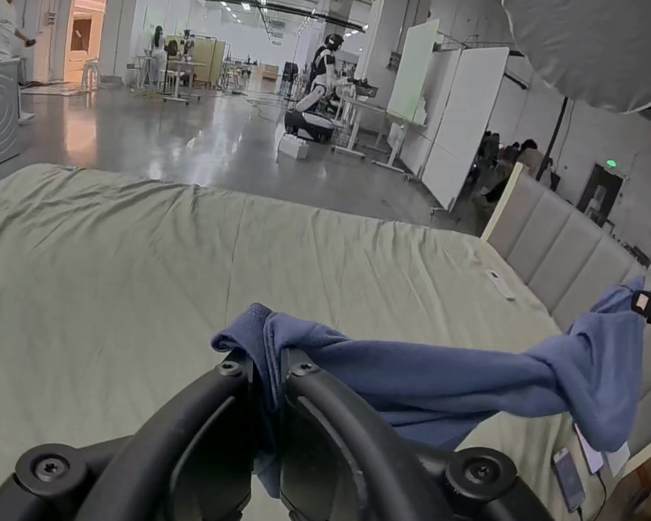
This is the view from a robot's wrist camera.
[request] At what distance from the camera does the surface at (x=381, y=186) appear? [m] Number only.
[reply] 3.10
[request] Find the depth of the surface at (x=450, y=324). [m] Number only.
[reply] 0.72
[request] Which is closer: the surface at (x=88, y=149), the surface at (x=88, y=24)?
[reply] surface at (x=88, y=149)
